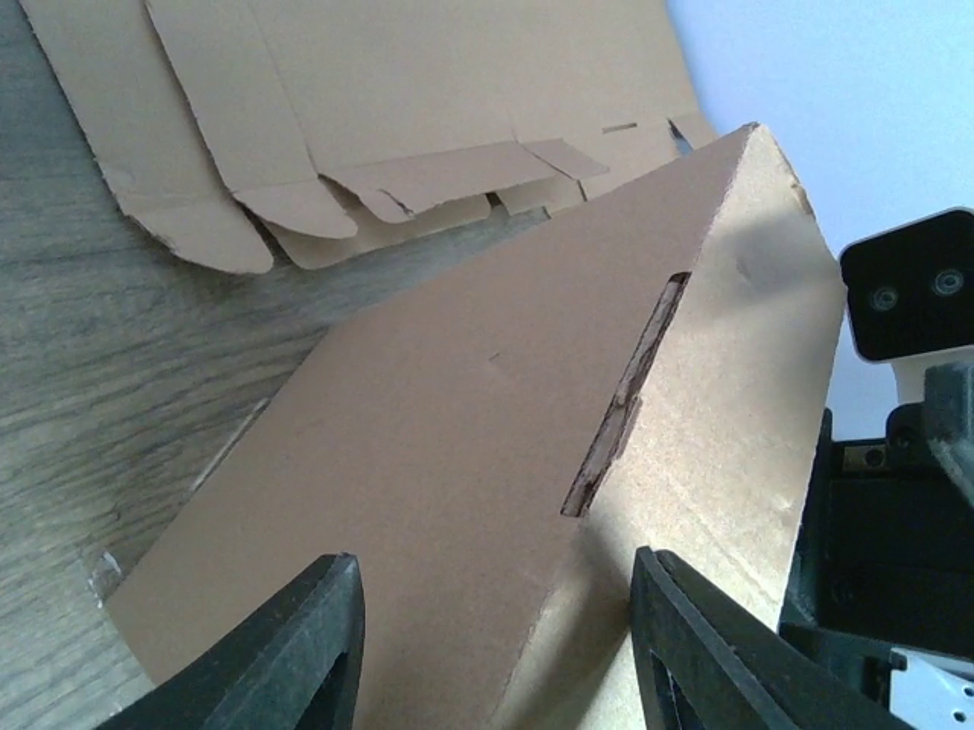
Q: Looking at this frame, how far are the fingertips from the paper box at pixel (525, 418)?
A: approx 4.8 centimeters
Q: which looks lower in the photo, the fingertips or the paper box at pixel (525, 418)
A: the fingertips
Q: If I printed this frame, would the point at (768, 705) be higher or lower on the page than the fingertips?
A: lower
